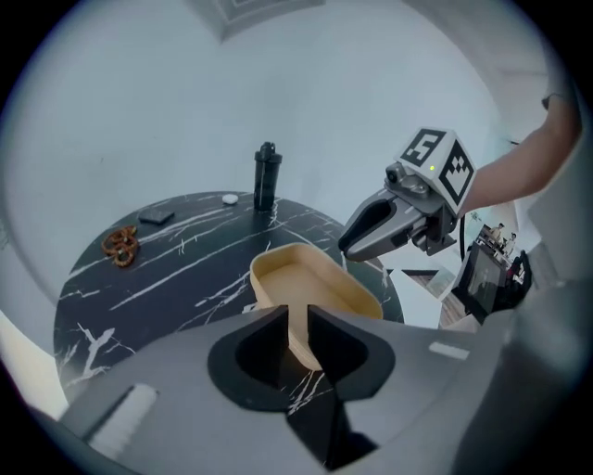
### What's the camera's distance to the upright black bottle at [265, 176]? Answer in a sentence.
The depth of the upright black bottle at [265, 176] is 42.8 cm.

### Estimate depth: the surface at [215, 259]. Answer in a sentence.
Relative to the camera, the surface at [215, 259] sits at a depth of 25.5 cm.

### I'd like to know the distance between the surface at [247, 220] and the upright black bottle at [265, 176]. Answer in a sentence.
As the crow flies, the surface at [247, 220] to the upright black bottle at [265, 176] is 15.4 cm.

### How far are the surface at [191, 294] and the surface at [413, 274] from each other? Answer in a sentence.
The distance from the surface at [191, 294] to the surface at [413, 274] is 202.9 cm.

